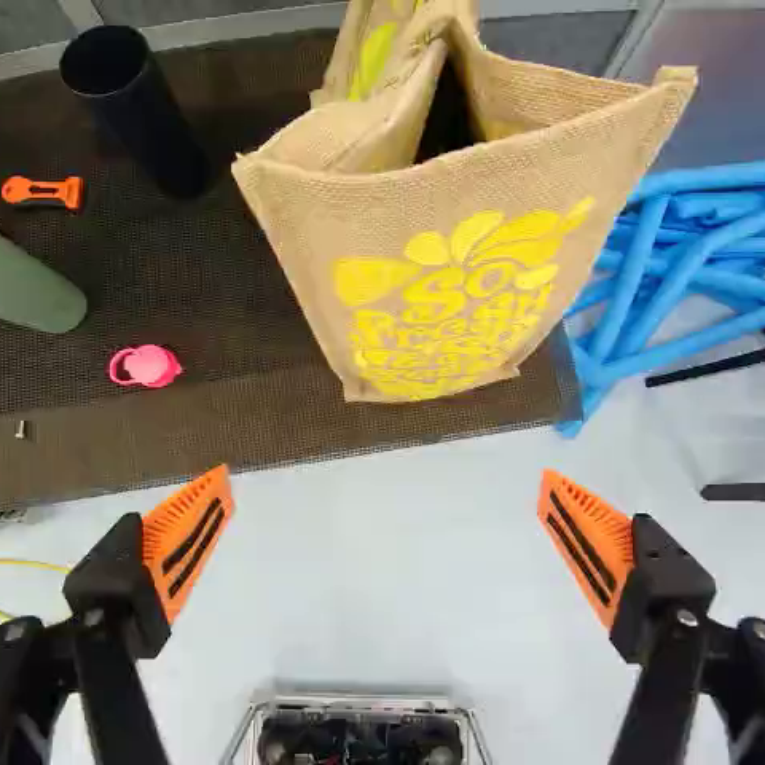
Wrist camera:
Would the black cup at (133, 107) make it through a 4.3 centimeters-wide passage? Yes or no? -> no
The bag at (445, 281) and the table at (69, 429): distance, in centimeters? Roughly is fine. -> About 49 centimeters.
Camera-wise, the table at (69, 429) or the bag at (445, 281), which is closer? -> Looks like the bag.
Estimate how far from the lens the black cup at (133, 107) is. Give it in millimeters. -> It's about 362 millimeters away.
